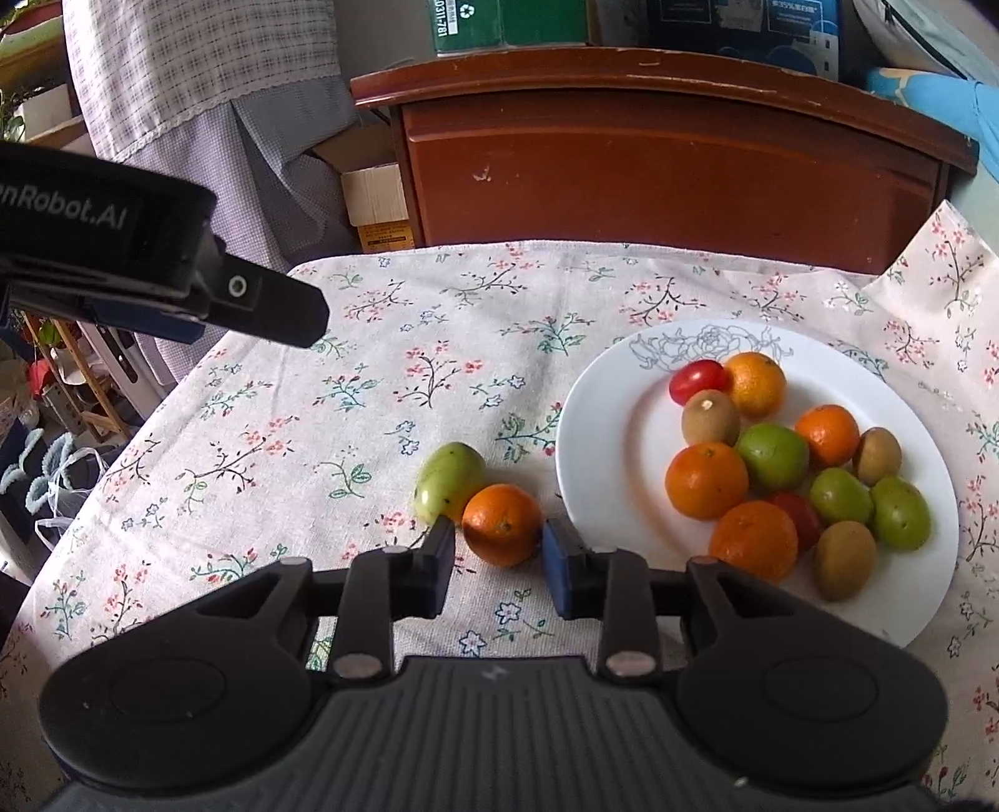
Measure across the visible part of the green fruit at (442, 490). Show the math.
Real span: about 3.4 cm
Opposite edges: (421, 521), (472, 448)
Apparent span = sqrt((472 - 421)^2 + (521 - 448)^2) = 89 px
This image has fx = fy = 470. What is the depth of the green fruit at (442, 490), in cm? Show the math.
Depth = focal length * real span / apparent span = 470 * 3.4 / 89 = 18.0 cm
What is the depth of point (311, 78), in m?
0.437
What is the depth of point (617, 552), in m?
0.095
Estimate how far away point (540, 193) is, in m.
0.317
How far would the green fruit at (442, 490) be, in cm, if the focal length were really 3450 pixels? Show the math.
Depth = focal length * real span / apparent span = 3450 * 3.4 / 89 = 131.8 cm
